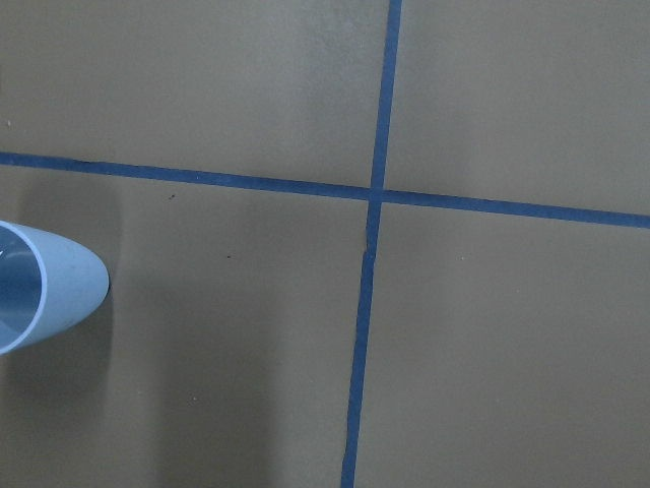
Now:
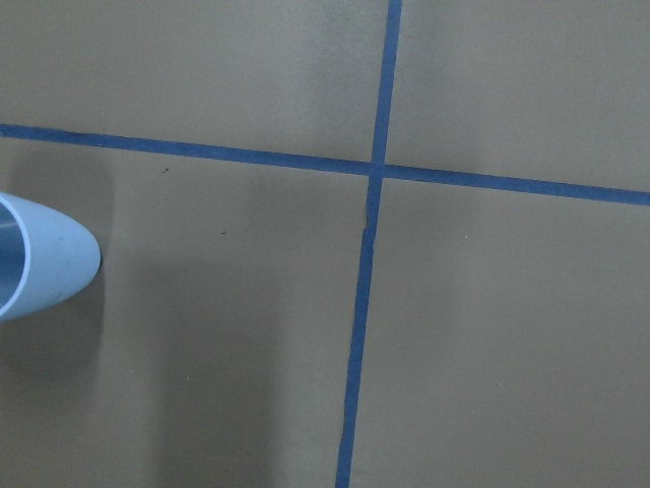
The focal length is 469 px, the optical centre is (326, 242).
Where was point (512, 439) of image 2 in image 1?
[510, 455]
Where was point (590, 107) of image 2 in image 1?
[579, 133]
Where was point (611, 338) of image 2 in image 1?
[604, 355]
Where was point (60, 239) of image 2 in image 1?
[72, 267]
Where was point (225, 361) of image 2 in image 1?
[231, 382]
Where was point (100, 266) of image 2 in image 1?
[108, 291]
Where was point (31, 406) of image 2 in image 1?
[41, 427]
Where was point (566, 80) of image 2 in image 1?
[556, 108]
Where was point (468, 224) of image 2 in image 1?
[464, 246]
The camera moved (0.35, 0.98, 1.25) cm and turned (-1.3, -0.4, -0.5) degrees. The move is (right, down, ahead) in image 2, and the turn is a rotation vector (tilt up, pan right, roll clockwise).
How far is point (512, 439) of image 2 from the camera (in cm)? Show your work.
Same point in image 1: (510, 455)
Lens distortion: small
Corrected for the turn = (510, 455) rotated by (1.3, 0.4, 0.5) degrees = (510, 444)
Shift in y = 444 - 439 = 5 px, too small to triangulate
Depth ≈ 35.1 cm
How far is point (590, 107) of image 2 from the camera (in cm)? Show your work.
Same point in image 1: (579, 133)
Lens distortion: small
Corrected for the turn = (579, 133) rotated by (1.3, 0.4, 0.5) degrees = (586, 124)
Shift in y = 124 - 107 = 17 px
Pixels from centre = 124 - 242 = -118 px
Depth = (focal length × move down - pixels from centre × move ahead) / shift = (469 × 0.98 - (-118) × 1.25) / 17 = (459.62 - (-147.5)) / 17 = 607.12 / 17 = 35.7 cm
